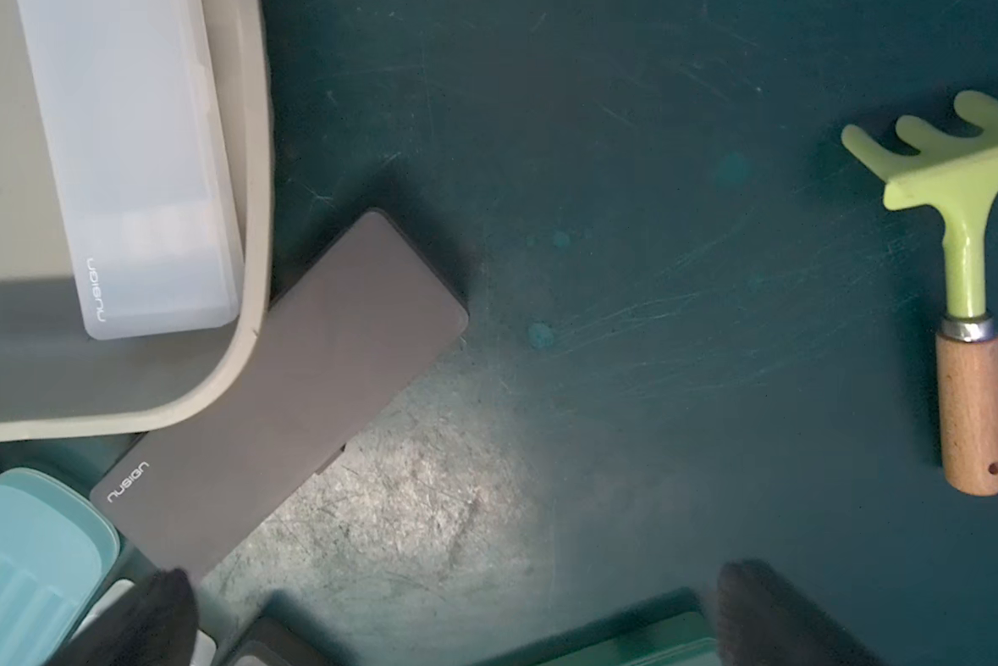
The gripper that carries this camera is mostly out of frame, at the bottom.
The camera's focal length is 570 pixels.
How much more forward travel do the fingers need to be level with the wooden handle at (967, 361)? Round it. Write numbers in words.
Sixteen centimetres.
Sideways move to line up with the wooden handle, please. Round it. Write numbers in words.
Twenty-four centimetres to the right.
